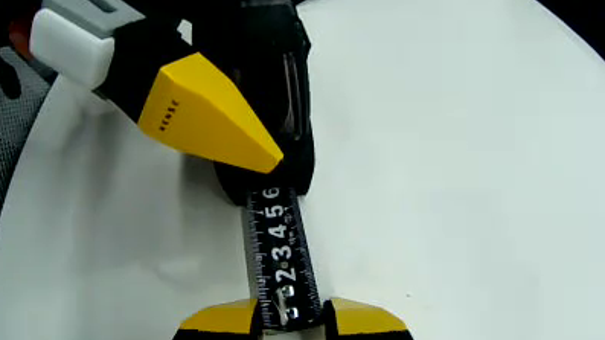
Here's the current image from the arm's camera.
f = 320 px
**will need to grip the tape measure, how wide is it
Measure in centimeters.**
2.3 centimetres

